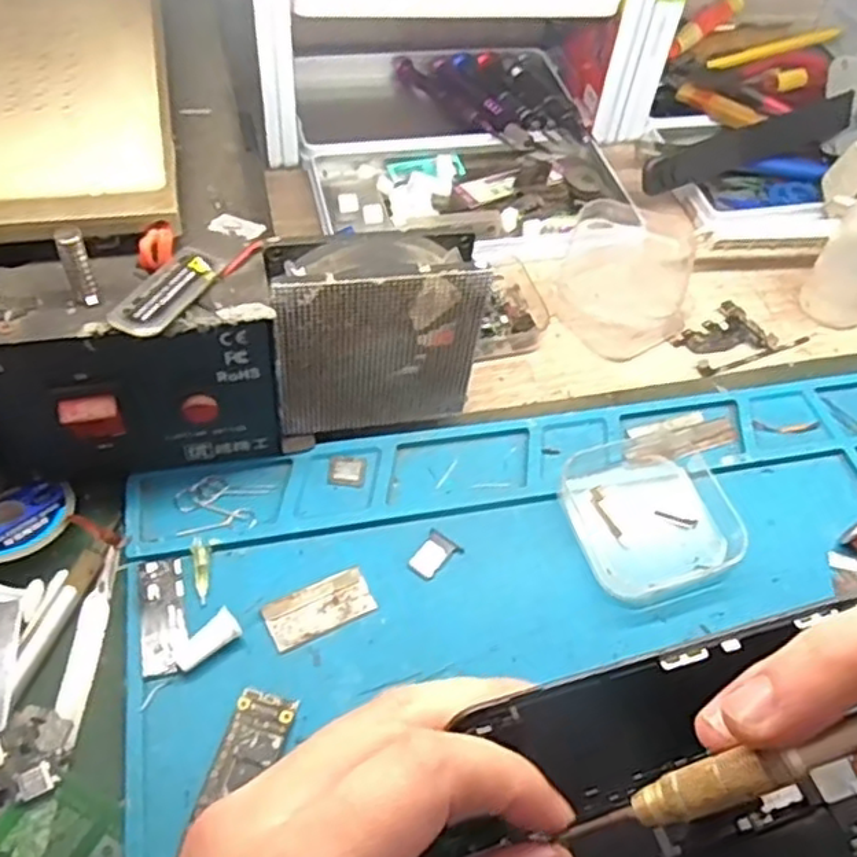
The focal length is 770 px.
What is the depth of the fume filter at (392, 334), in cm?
30.7
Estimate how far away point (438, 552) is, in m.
0.293
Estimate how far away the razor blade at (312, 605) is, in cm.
27.9
